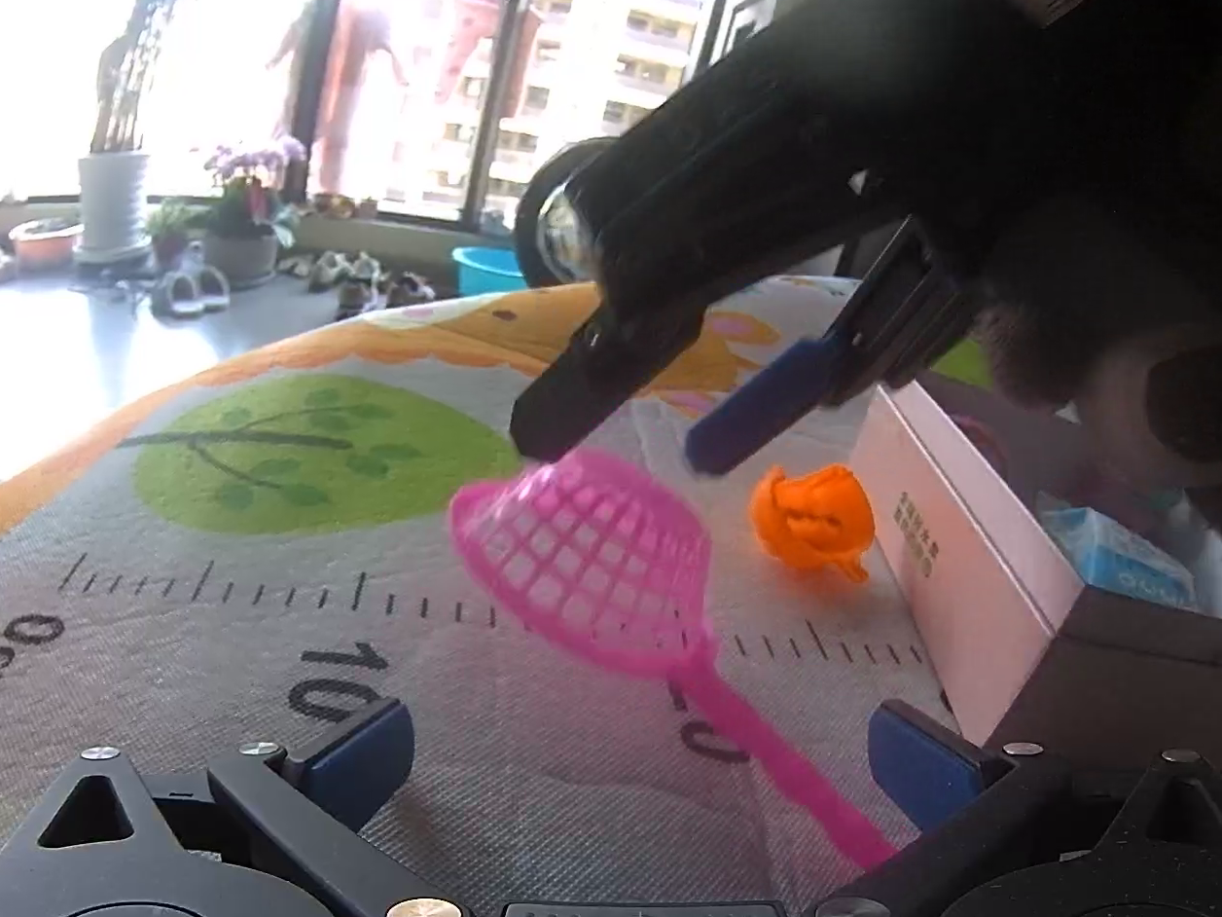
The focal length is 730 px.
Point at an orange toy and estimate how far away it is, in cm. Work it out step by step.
Position in the image: (810, 521)
Endpoints: (803, 570), (820, 470)
Size in pixels = √((820 − 803)² + (570 − 470)²) = 101 px
Real size ≈ 4.0 cm
Depth = focal length × real size / size in pixels = 730 × 4.0 / 101 = 28.9 cm
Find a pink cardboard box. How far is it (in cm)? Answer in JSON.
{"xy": [1070, 666], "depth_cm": 18.6}
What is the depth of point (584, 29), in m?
2.083
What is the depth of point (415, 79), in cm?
215.4
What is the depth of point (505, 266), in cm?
214.8
